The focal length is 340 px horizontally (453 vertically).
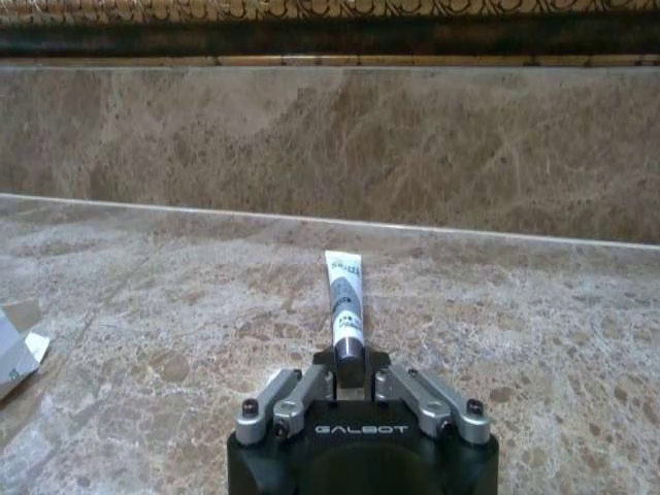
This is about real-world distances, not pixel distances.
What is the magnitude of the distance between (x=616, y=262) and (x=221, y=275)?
1.189 ft

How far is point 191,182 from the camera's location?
0.390 meters

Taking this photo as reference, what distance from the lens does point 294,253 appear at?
0.334m

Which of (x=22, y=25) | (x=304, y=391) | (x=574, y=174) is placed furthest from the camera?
(x=22, y=25)

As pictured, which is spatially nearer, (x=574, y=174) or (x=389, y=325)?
(x=389, y=325)

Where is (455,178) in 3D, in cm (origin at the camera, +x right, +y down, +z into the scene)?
(12.1, -5.8, 33.4)

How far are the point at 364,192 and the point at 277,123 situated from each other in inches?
4.14

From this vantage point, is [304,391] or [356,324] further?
[356,324]

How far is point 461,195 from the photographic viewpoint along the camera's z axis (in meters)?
0.338

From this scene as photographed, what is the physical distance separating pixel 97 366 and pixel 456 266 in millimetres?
295

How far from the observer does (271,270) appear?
12.41 inches

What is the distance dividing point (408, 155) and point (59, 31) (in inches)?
14.99

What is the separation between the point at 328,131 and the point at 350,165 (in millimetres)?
34

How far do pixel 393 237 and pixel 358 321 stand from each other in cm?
13.3

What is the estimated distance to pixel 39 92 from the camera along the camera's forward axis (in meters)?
0.389

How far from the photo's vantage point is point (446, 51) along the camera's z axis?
29.8 centimetres

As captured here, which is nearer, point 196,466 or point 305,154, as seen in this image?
point 196,466

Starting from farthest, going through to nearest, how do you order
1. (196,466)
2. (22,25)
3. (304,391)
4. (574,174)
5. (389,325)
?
1. (22,25)
2. (574,174)
3. (389,325)
4. (196,466)
5. (304,391)

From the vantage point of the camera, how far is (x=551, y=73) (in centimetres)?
28.9

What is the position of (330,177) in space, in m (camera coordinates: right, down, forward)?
(-0.003, -0.062, 0.358)

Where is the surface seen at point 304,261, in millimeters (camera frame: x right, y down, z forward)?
(-27, 4, 322)

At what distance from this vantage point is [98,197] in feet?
1.388

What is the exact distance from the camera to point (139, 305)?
0.287m
